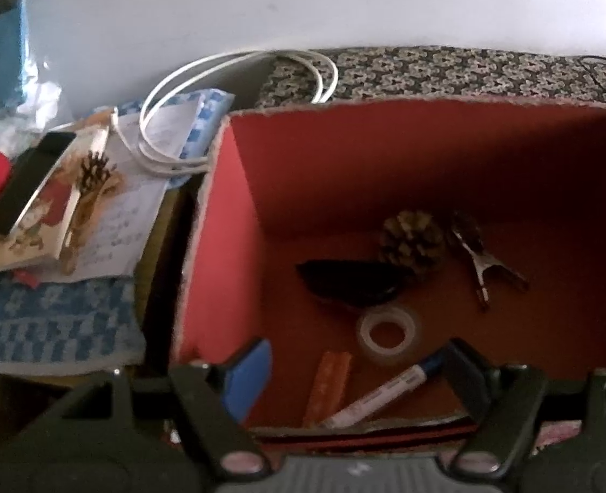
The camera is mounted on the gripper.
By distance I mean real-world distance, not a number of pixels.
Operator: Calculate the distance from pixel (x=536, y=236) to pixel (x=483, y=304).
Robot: 3.3 inches or so.
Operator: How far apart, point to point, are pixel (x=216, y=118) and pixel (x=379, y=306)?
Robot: 13.7 inches or so.
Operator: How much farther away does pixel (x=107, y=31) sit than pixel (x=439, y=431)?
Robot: 15.4 inches farther.
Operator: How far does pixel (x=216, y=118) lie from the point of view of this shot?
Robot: 19.4 inches or so.
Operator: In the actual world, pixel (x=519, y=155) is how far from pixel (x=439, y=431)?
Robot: About 8.3 inches.
